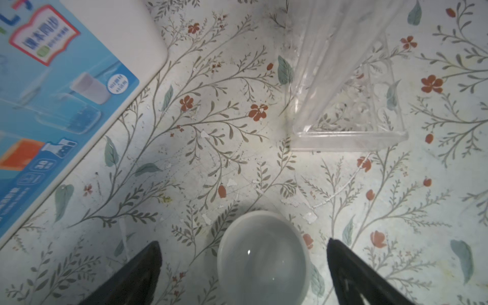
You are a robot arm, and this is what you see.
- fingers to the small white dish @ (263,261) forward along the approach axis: 2.2 centimeters
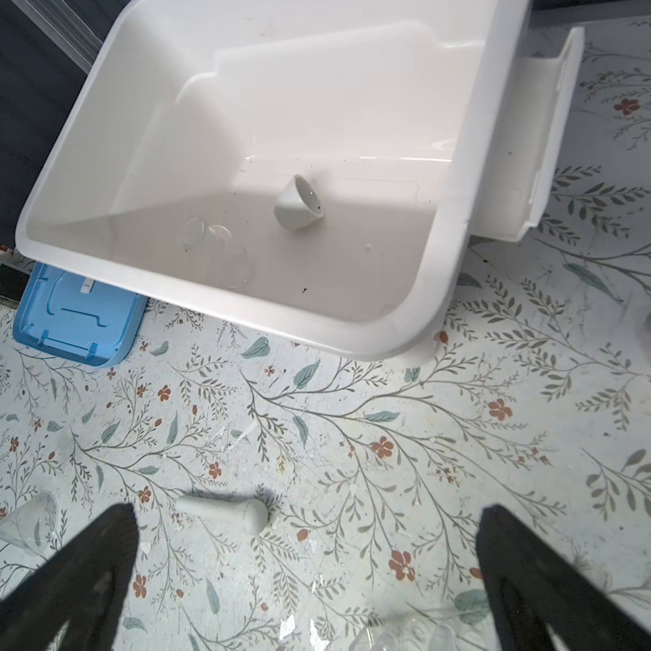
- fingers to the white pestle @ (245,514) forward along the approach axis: 13.7 centimeters
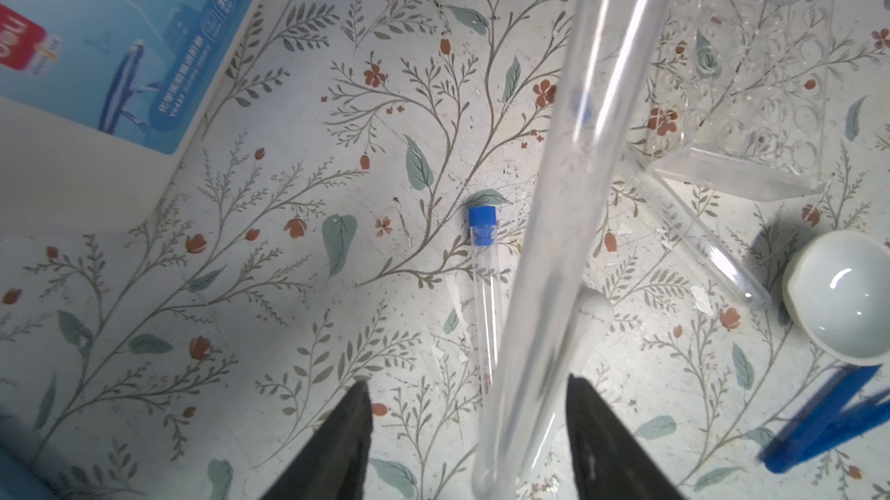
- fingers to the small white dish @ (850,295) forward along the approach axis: 8.5 centimeters
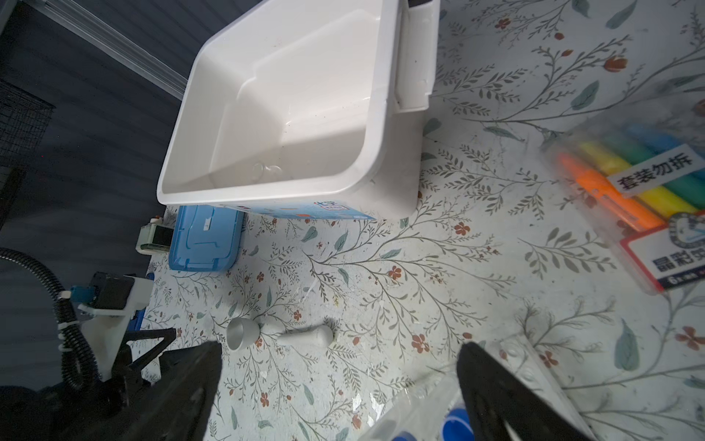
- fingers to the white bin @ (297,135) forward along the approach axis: 41.9 centimeters
